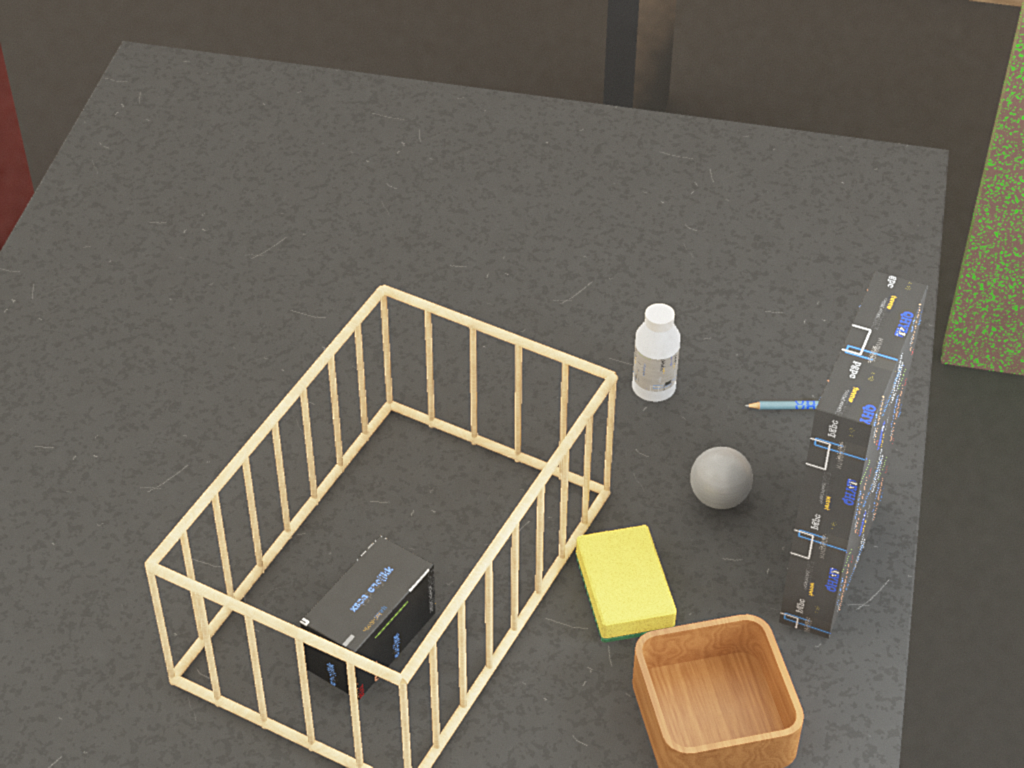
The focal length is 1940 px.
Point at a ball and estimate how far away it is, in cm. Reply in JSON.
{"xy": [721, 477], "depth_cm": 194.3}
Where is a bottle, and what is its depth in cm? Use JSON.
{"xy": [656, 354], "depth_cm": 204.1}
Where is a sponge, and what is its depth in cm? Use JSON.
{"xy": [625, 583], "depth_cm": 188.2}
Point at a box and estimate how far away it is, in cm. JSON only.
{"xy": [851, 452], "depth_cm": 168.6}
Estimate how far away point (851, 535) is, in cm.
177.9
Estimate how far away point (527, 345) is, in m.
1.898
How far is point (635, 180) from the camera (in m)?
2.348
